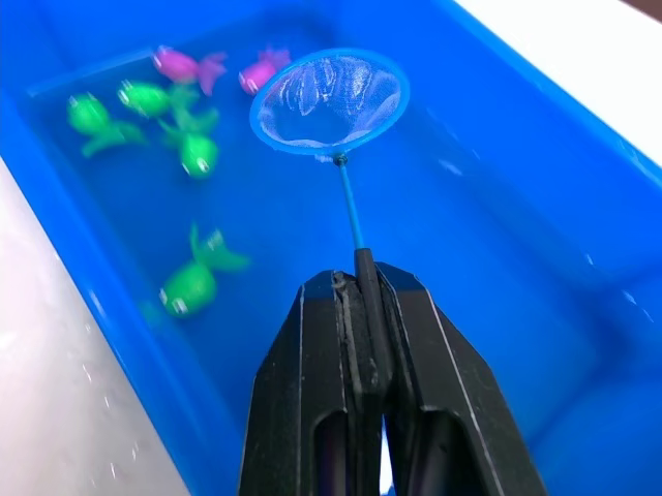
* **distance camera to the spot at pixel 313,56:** 0.188 metres.
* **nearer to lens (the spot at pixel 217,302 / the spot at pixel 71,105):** The spot at pixel 217,302.
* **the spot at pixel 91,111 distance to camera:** 0.199 metres.
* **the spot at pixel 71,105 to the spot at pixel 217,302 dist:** 0.132 metres.
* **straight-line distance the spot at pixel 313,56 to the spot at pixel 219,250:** 0.100 metres.
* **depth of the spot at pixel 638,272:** 0.178 metres.
